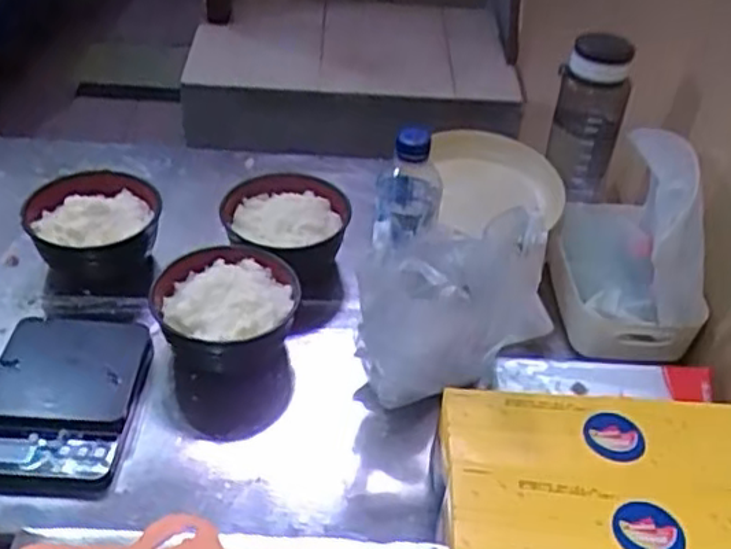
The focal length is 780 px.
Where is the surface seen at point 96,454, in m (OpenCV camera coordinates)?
(-0.232, 0.156, 0.679)

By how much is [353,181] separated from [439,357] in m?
0.377

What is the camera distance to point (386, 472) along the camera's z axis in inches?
31.03

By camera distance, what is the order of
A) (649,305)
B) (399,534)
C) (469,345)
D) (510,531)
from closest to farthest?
(510,531)
(399,534)
(469,345)
(649,305)

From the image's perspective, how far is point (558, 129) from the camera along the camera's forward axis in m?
0.897

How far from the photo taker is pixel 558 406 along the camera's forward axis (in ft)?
2.188

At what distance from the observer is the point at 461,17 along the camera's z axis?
184.0 centimetres

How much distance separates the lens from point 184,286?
782 mm

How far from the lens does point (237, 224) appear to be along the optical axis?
85.9 cm

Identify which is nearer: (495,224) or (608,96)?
(495,224)

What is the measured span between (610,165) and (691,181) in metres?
0.142

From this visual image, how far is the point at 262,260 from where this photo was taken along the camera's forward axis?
80.6 cm

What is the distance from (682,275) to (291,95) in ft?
3.556

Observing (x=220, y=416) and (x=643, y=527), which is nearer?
(x=643, y=527)

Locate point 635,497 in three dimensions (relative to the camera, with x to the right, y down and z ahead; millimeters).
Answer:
(198, 163, 573)

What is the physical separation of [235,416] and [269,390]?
4.0 cm

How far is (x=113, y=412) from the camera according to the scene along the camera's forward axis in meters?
0.704

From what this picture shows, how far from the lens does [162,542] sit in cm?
59.9

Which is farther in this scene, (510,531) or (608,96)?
(608,96)

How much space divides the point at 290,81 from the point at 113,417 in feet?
3.693

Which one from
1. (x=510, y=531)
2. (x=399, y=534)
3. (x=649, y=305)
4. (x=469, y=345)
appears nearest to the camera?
(x=510, y=531)

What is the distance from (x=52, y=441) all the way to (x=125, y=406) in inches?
2.59

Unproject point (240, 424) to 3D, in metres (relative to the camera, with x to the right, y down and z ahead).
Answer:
(-0.114, 0.137, 0.718)
